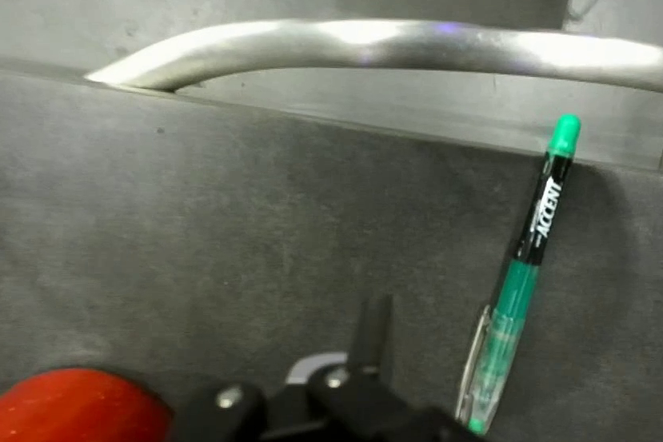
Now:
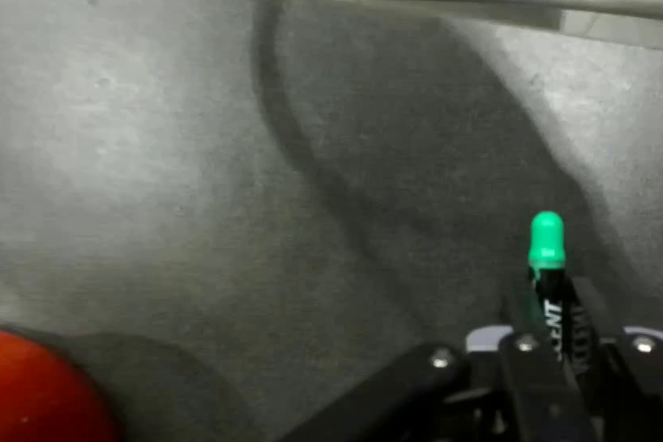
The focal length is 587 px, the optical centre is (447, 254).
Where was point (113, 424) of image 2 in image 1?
hidden
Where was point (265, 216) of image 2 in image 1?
[291, 288]
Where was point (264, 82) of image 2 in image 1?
[290, 190]
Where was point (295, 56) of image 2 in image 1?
[314, 171]
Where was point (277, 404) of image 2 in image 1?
hidden
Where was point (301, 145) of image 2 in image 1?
[319, 236]
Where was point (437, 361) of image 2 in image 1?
on the gripper
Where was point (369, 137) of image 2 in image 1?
[371, 231]
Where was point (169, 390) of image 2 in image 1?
hidden
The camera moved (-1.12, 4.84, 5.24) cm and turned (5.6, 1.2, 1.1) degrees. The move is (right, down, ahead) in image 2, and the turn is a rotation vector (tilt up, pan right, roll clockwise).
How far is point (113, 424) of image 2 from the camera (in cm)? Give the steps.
In image 1: hidden, so can't triangulate
Estimated depth ≈ 18.0 cm
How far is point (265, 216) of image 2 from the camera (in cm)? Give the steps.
In image 1: (291, 288)
Lens distortion: small
With the camera's turn undone = (291, 288) rotated by (-5.6, -1.2, -1.1) degrees = (277, 350)
Shift in y = 350 - 216 = 134 px
Pixels from centre = 350 - 254 = 96 px
Depth = (focal length × move down - pixels from centre × move ahead) / shift = (587 × 4.84 - 96 × 5.24) / 134 = (2841.08 - 503.04) / 134 = 2338.04 / 134 = 17.4 cm
